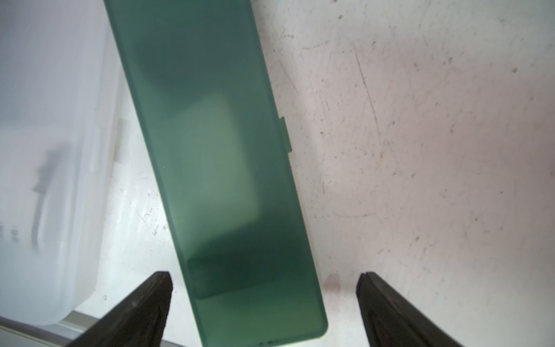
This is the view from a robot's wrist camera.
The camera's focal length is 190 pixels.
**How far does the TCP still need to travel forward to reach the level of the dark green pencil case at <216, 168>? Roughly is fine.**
3 cm

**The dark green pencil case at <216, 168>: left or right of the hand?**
Left

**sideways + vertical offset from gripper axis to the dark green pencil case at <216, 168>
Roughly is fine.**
Left 3 cm; up 4 cm

